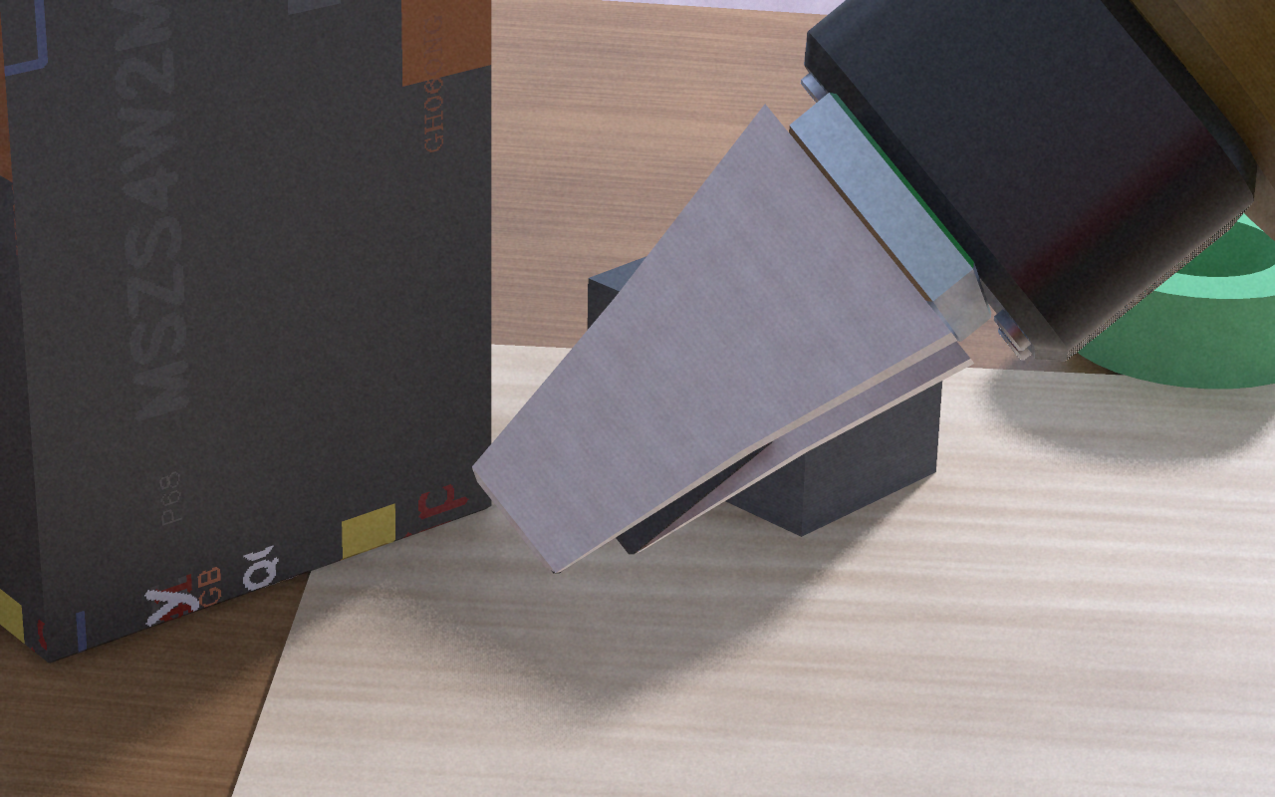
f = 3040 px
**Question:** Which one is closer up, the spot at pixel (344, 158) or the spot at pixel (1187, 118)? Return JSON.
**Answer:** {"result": "spot at pixel (1187, 118)"}

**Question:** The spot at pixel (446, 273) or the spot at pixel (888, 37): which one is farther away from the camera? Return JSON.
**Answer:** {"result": "spot at pixel (446, 273)"}

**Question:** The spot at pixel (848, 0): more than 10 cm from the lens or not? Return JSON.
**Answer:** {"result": true}

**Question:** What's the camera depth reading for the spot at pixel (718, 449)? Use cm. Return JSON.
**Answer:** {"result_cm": 30.9}

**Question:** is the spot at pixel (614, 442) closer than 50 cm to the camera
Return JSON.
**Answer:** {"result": true}

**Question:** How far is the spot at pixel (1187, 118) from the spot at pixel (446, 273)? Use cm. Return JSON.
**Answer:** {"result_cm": 21.2}

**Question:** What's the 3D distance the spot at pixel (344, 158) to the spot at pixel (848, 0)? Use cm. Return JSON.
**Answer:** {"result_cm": 17.3}

